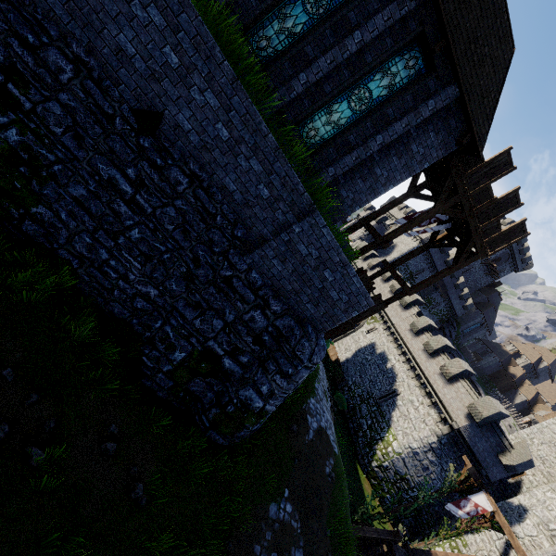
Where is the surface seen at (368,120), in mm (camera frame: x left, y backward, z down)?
(-3119, -10107, -5444)

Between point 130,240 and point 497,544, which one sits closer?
point 130,240

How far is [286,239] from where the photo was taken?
7.44 metres

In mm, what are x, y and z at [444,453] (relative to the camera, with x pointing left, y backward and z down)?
(-12954, -22865, 13649)

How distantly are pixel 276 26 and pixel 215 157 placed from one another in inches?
228

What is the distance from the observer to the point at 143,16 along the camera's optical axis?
5263 mm

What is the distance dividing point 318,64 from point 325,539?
16.1 m

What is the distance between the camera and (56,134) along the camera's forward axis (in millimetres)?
5882

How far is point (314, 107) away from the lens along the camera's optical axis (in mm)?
9859

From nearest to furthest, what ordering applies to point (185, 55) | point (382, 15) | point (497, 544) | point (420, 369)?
1. point (185, 55)
2. point (382, 15)
3. point (497, 544)
4. point (420, 369)

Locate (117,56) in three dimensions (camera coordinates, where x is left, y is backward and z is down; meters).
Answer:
(2.97, -5.52, -4.10)

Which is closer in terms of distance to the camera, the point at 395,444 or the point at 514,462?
the point at 514,462

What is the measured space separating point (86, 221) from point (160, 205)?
1587mm

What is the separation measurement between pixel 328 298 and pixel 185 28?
22.1 ft

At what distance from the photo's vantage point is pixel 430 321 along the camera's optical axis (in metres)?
30.6

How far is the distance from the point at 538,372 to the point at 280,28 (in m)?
86.6

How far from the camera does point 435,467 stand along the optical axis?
903 inches

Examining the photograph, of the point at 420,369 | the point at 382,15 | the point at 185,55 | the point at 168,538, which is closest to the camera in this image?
the point at 185,55

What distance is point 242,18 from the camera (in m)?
8.69

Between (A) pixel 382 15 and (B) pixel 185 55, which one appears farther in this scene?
(A) pixel 382 15

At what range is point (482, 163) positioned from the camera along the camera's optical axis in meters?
13.1

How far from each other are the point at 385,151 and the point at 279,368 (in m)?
8.68

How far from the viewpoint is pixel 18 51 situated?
17.4 ft
